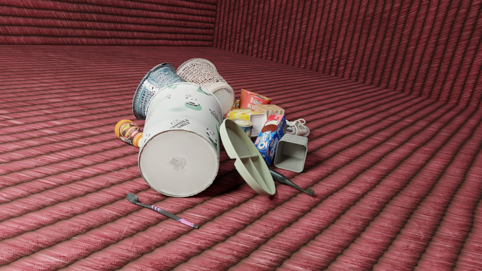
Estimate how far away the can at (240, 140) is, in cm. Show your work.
Edge pixels: (228, 119), (246, 155)
Physical size ≈ 12.8 cm
Size in the image = √((246 - 228)² + (155 - 119)²) = 40 px
Focal length ≈ 350 px
Depth = focal length · physical size / size in the image = 350 · 12.8 / 40 = 112.0 cm
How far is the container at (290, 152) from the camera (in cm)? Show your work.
Edge pixels: (296, 135), (288, 170)
Physical size ≈ 11.3 cm
Size in the image = √((296 - 288)² + (170 - 135)²) = 36 px
Depth = focal length · physical size / size in the image = 350 · 11.3 / 36 = 109.9 cm
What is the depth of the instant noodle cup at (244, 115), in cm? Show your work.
Edge pixels: (230, 109), (259, 132)
Physical size ≈ 12.9 cm
Size in the image = √((259 - 230)² + (132 - 109)²) = 37 px
Depth = focal length · physical size / size in the image = 350 · 12.9 / 37 = 122.0 cm
